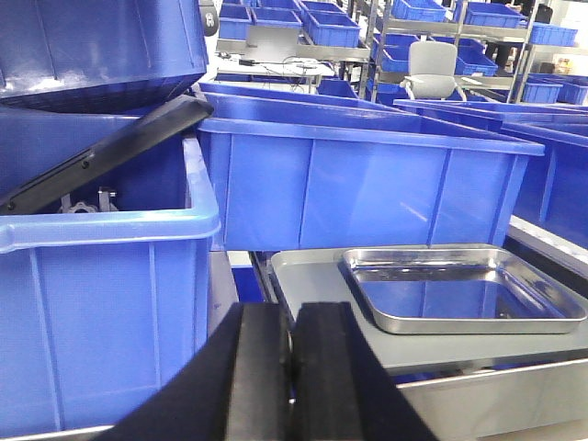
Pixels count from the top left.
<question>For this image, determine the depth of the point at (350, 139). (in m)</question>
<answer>0.58 metres</answer>
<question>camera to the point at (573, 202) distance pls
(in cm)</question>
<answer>76 centimetres</answer>
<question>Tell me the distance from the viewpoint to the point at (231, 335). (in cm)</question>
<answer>10 centimetres</answer>
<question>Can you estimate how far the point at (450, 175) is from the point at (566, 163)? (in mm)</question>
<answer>278 millimetres</answer>
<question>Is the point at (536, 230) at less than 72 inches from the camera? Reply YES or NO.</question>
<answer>YES</answer>
